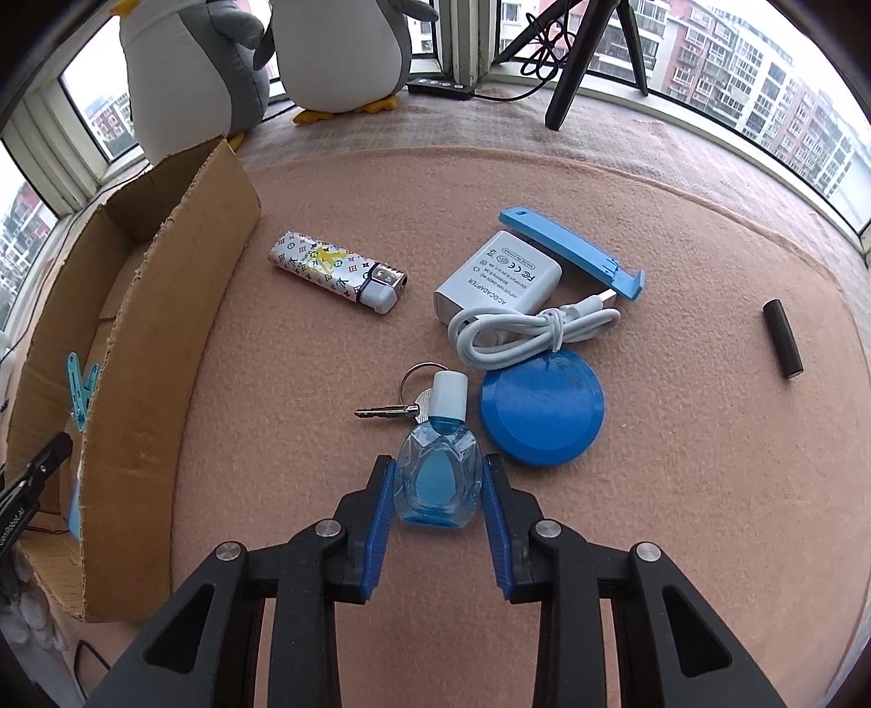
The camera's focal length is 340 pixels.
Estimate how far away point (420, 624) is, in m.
0.105
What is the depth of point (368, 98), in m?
0.222
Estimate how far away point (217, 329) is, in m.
0.156
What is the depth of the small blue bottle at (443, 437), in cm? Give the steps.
Actual size ≈ 5.3 cm
Edges: (431, 525), (453, 371)
Size in pixels = √((453 - 431)² + (525 - 371)²) = 156 px
Depth = focal length × actual size / size in pixels = 340 × 5.3 / 156 = 11.6 cm
